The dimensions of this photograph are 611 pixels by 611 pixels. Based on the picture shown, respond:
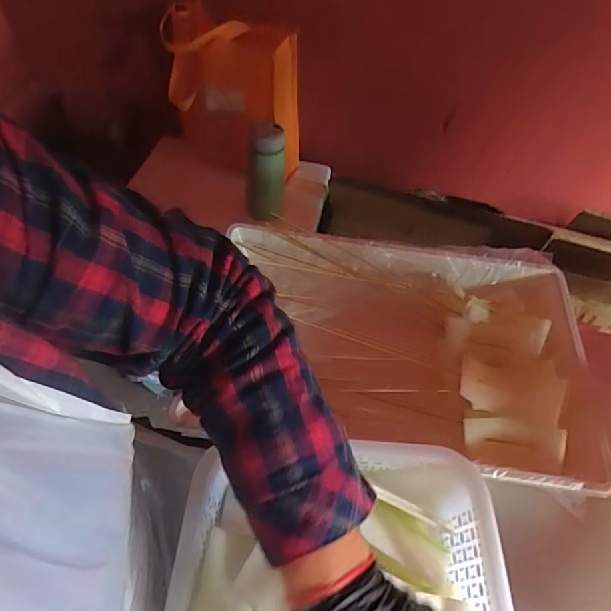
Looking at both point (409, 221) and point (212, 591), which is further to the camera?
point (409, 221)

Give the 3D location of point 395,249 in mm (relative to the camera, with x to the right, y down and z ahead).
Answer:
(106, -66, 562)

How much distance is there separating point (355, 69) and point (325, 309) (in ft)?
1.677

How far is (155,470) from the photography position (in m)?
0.450

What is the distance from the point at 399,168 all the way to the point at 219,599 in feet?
3.320

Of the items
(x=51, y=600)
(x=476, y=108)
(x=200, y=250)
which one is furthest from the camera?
(x=476, y=108)

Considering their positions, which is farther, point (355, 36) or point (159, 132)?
point (159, 132)

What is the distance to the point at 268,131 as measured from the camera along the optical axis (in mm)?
775

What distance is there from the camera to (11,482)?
0.192m

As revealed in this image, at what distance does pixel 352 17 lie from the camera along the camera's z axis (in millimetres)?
639

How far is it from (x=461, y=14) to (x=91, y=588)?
27.28 inches

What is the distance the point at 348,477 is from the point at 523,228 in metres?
0.694

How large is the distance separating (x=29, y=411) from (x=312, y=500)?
0.503ft

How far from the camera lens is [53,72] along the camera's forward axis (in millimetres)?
1010

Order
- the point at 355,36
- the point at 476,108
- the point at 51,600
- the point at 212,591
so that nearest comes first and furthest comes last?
the point at 51,600 < the point at 212,591 < the point at 355,36 < the point at 476,108

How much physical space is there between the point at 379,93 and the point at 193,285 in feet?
2.497

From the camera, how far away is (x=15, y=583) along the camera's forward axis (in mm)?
187

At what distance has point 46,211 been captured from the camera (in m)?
0.224

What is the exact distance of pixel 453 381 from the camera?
1.536 feet

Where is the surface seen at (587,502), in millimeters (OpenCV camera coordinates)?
(245, 171, 416)

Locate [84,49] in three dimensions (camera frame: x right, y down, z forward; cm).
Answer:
(-43.3, -50.1, 93.8)

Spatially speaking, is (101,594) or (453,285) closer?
(101,594)

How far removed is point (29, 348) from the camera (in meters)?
0.215
